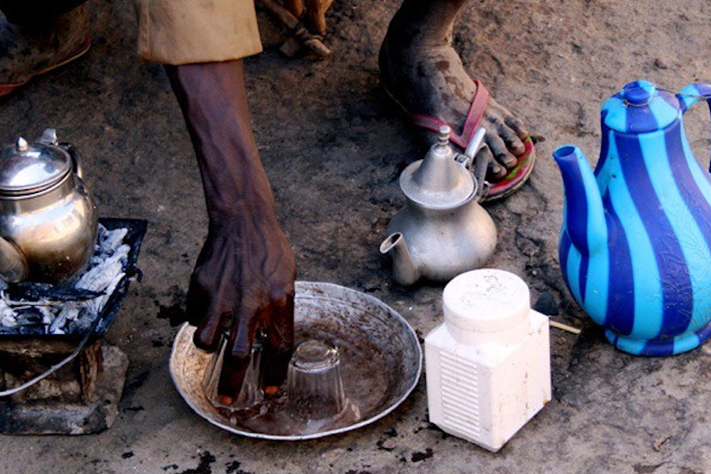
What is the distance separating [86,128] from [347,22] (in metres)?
1.05

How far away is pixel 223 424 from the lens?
2.64 m

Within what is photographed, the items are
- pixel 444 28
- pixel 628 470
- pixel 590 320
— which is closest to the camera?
pixel 628 470

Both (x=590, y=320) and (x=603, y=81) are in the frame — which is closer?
(x=590, y=320)

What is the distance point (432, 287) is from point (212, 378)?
70cm

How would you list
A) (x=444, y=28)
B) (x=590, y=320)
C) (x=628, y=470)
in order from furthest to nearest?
(x=444, y=28), (x=590, y=320), (x=628, y=470)

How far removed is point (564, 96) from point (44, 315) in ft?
6.58

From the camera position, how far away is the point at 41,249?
2.60 metres

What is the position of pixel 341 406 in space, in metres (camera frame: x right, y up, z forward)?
(-0.03, -0.41, 2.80)

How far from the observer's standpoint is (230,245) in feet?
8.09

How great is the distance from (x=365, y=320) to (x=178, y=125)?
1.18 m

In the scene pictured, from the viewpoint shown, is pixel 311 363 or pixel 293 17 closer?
pixel 311 363

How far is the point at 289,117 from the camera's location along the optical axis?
3873 millimetres

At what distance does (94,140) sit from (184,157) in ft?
1.03

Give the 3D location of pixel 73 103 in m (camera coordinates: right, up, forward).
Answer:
(-0.96, 0.45, 3.90)

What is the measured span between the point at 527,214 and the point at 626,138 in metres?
0.84

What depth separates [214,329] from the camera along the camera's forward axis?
94.4 inches

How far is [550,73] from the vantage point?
3.96 meters

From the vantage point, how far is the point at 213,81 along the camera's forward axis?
8.42 ft

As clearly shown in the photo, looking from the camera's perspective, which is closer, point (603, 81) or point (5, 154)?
point (5, 154)

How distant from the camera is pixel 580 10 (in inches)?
167

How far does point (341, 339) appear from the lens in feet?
10.00

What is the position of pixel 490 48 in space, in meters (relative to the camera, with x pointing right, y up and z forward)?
(0.48, 0.67, 4.07)
